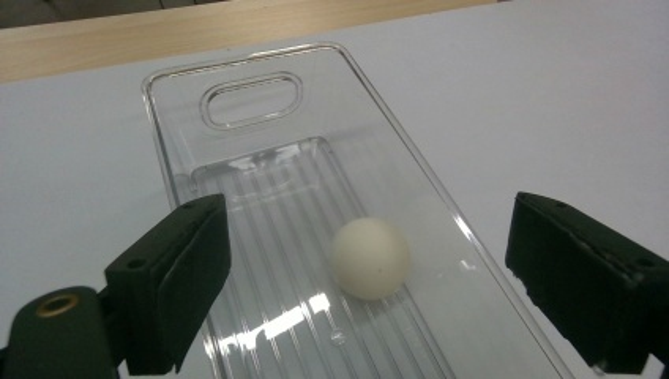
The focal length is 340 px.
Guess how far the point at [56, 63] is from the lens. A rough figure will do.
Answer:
0.27 meters
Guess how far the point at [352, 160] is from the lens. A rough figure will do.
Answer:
0.23 meters
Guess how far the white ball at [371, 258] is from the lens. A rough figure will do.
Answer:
0.16 meters
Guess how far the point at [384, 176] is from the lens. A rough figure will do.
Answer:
0.23 meters
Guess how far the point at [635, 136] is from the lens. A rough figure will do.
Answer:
0.28 meters
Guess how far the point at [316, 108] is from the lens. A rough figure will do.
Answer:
0.25 meters
